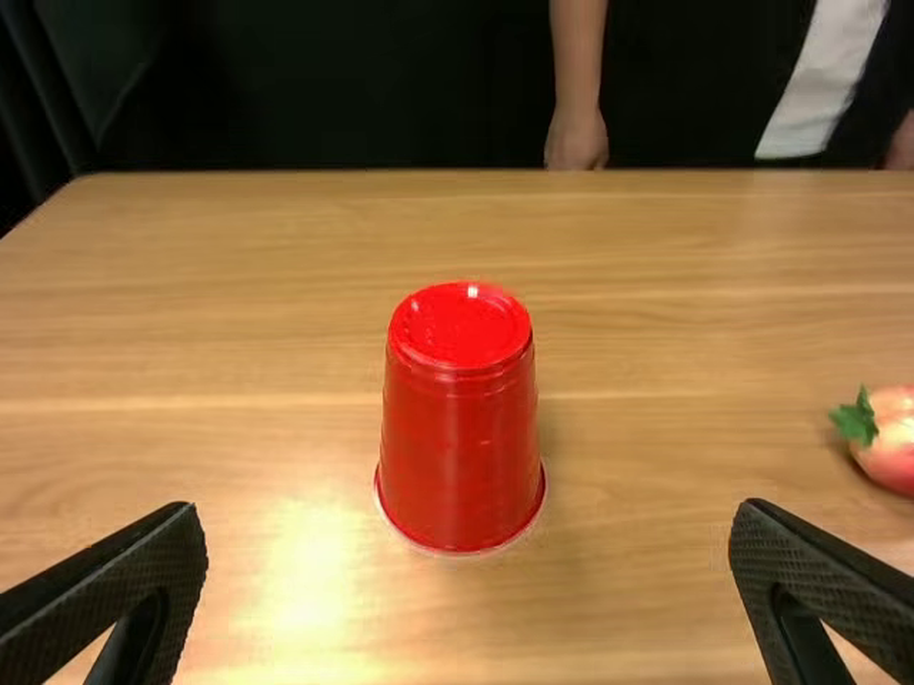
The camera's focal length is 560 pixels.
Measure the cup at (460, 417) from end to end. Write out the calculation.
Physical span ~ 13.3 cm
Edges: (460, 283), (460, 551)
Span in pixels = 551 - 283 = 268 px
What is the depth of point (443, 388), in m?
0.226
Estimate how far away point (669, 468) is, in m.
0.323
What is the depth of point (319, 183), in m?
0.600
